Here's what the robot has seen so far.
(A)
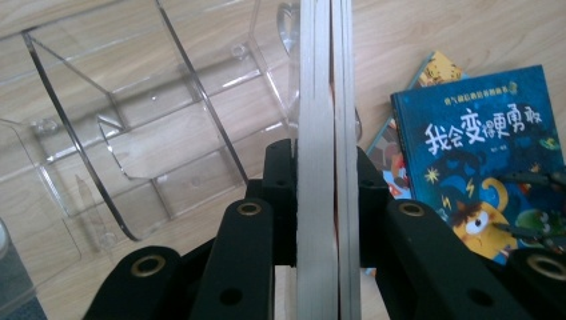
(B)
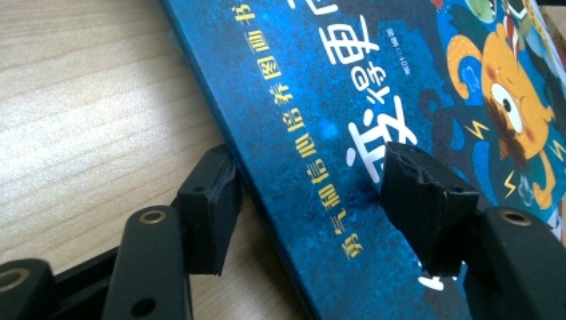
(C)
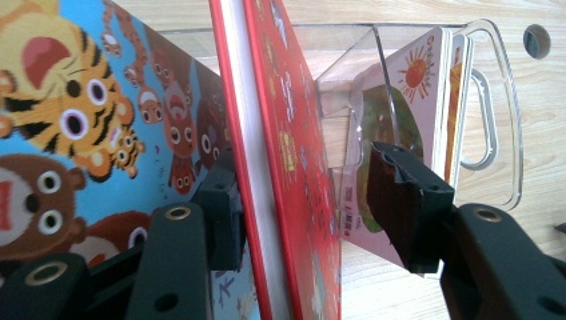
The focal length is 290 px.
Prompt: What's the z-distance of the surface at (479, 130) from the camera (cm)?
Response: 37.4cm

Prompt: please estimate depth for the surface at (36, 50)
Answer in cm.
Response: 7.6cm

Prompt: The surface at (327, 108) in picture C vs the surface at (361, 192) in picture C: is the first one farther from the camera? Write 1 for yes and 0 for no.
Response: 1

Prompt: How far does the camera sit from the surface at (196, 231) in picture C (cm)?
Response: 6.5cm

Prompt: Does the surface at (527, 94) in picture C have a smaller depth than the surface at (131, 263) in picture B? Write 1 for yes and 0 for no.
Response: 0

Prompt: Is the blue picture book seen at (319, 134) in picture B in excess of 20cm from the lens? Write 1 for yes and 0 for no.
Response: 0

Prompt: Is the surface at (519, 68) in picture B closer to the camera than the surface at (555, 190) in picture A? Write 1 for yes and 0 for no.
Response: 1

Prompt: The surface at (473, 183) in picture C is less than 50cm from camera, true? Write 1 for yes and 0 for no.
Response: 1

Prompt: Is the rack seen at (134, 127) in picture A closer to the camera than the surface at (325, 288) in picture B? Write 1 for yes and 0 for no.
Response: 0

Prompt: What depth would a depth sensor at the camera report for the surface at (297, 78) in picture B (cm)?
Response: 9.8cm

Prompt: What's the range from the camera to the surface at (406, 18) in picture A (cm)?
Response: 36.3cm

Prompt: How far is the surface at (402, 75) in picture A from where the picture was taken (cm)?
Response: 35.9cm

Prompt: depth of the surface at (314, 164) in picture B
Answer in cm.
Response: 9.5cm

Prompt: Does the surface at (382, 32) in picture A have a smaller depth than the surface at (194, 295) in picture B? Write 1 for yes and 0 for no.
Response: 0

